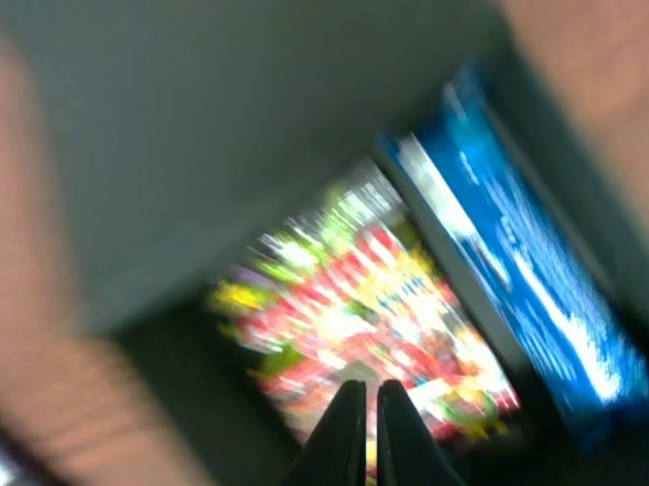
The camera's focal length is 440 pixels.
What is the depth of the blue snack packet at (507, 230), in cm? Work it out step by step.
True size ~ 16.8 cm
Edges: (433, 121), (634, 418)
Apparent size = sqrt((634 - 433)**2 + (418 - 121)**2) = 359 px
Distance = focal length * true size / apparent size = 440 * 16.8 / 359 = 20.6 cm
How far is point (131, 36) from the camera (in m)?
0.247
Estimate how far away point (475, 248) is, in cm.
20.4
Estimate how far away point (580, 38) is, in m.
0.222
